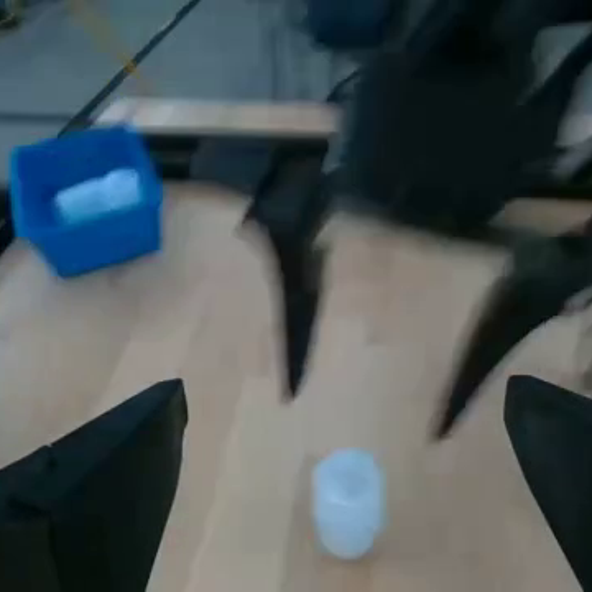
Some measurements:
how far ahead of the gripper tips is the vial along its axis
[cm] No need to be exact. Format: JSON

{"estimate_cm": 10}

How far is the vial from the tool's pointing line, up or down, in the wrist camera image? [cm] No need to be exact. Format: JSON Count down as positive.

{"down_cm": 11}

